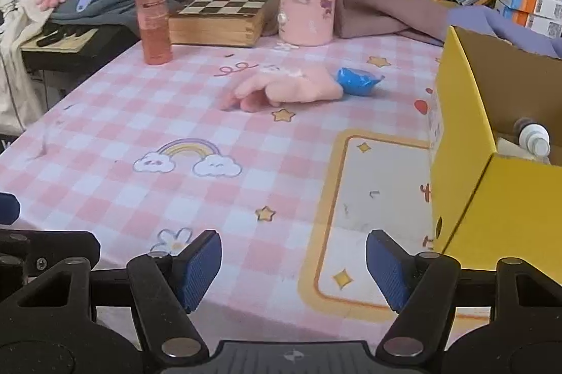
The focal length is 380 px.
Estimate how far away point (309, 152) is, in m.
0.37
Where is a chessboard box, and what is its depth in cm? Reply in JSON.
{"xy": [228, 11], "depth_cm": 54.0}
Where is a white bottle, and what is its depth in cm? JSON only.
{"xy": [531, 137], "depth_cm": 31.2}
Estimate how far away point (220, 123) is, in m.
0.40
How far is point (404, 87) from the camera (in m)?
0.47
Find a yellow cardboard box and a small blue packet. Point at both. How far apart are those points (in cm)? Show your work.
Yellow cardboard box: at (557, 216), depth ≈ 19.9 cm
Small blue packet: at (357, 80), depth ≈ 43.0 cm
Gap in the image plane ≈ 15.6 cm
Depth gap = 43.0 − 19.9 = 23.1 cm
Straight-line distance = √(gap in the image plane² + depth gap²) = √(15.6² + 23.1²) = 27.9 cm
